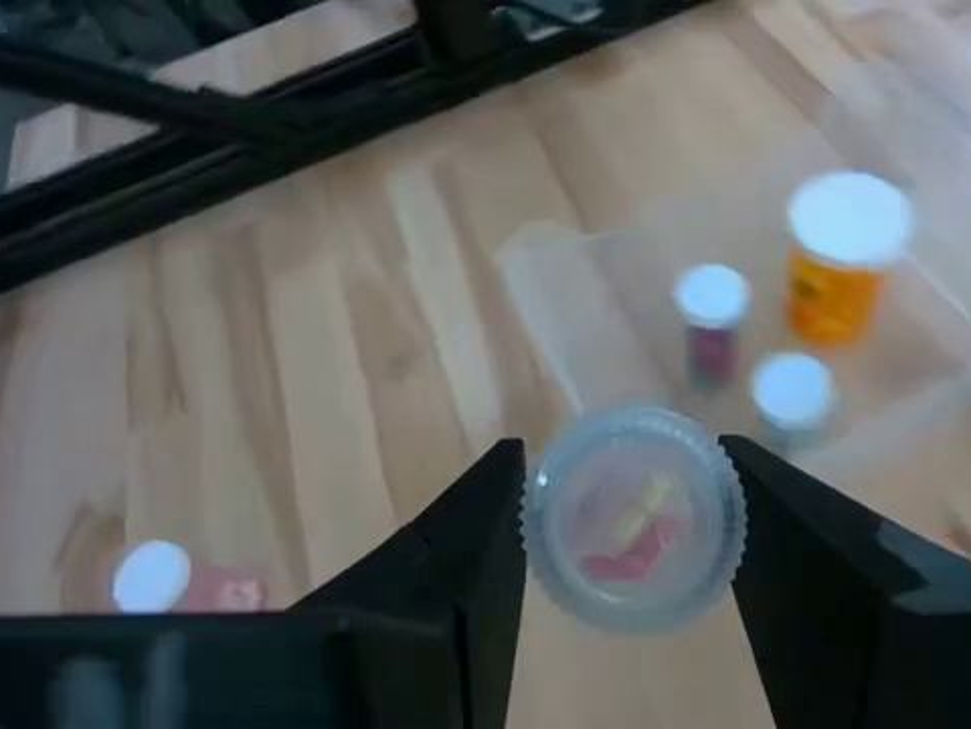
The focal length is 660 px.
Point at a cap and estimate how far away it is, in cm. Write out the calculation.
Pixel: (152, 578)
Edge pixels: (116, 577), (189, 577)
Span in the image = 189 - 116 = 73 px
Actual span ≈ 2.6 cm
Distance = focal length × actual span / span in the image = 660 × 2.6 / 73 = 23.5 cm
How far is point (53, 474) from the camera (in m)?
0.34
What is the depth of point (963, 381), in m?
0.28
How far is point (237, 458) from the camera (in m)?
0.33
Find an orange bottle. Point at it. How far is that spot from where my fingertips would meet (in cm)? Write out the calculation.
Where the fingertips would meet: at (638, 478), depth ≈ 10.9 cm
Orange bottle: at (848, 209), depth ≈ 24.7 cm
Ahead = object depth - fingertip depth = 24.7 - 10.9 = 13.8 cm
Right of the fingertips ≈ 9.3 cm
Down from the fingertips ≈ -7.7 cm
Distance = √(ahead² + right² + down²) = √(13.8² + 9.3² + (-7.7)²) = 18.3 cm
